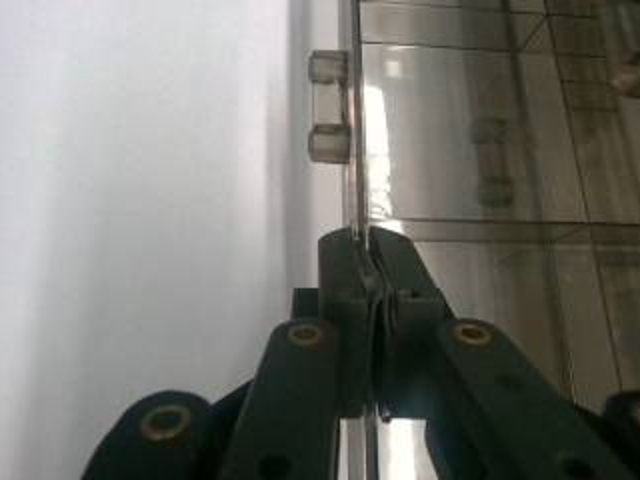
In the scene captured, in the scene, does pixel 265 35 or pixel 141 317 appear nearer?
pixel 141 317

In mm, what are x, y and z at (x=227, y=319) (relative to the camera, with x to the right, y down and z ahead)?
(-33, 28, 156)

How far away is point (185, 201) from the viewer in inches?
6.56

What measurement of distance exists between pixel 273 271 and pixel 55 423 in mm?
87

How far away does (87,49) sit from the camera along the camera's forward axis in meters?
0.18

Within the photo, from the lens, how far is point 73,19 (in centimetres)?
18.6

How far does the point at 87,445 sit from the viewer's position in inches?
5.59

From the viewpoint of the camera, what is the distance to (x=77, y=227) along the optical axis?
0.16 m

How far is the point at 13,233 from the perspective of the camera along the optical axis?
158 mm

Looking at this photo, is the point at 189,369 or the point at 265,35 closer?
the point at 189,369

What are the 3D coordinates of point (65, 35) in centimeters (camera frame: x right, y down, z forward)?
(-10.8, -8.7, 18.4)

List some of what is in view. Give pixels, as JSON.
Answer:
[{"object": "thin clear panel", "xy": [355, 129]}]

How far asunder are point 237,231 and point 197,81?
0.07 meters

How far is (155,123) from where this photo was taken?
0.574ft

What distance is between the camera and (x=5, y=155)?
0.547 feet

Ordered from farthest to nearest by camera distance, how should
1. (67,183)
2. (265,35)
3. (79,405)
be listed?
1. (265,35)
2. (67,183)
3. (79,405)

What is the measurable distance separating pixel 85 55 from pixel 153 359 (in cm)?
12.9

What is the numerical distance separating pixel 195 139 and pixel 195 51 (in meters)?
0.04
